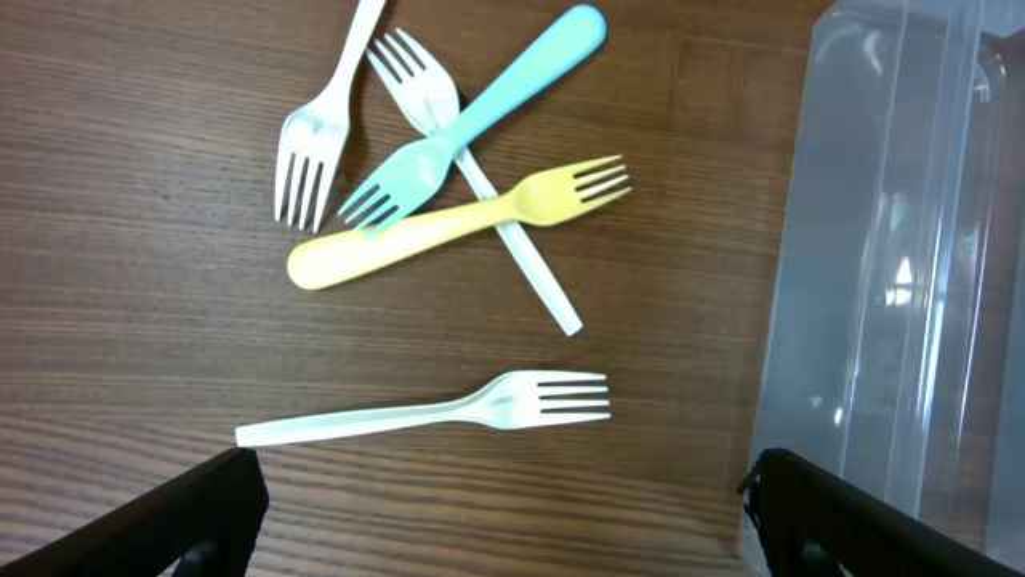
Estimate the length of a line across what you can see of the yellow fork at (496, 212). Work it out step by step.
Real size ≈ 16.4 cm
Endpoints: (291, 274), (627, 174)
Apparent size = √((627 - 291)² + (274 - 174)²) = 351 px
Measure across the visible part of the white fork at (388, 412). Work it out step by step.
Real size ≈ 16.9 cm
Endpoints: (238, 427), (606, 391)
Apparent size = √((606 - 238)² + (427 - 391)²) = 370 px
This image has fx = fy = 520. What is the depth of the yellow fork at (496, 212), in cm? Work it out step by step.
Depth = focal length × real size / apparent size = 520 × 16.4 / 351 = 24.3 cm
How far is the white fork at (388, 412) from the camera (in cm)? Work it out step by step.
Depth = focal length × real size / apparent size = 520 × 16.9 / 370 = 23.8 cm
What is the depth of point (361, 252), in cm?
23.3
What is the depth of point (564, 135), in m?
0.252
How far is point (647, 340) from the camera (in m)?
0.252
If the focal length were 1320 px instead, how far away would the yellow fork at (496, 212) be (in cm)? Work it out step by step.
Depth = focal length × real size / apparent size = 1320 × 16.4 / 351 = 61.7 cm
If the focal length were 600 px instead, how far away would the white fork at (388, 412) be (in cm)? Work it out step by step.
Depth = focal length × real size / apparent size = 600 × 16.9 / 370 = 27.4 cm
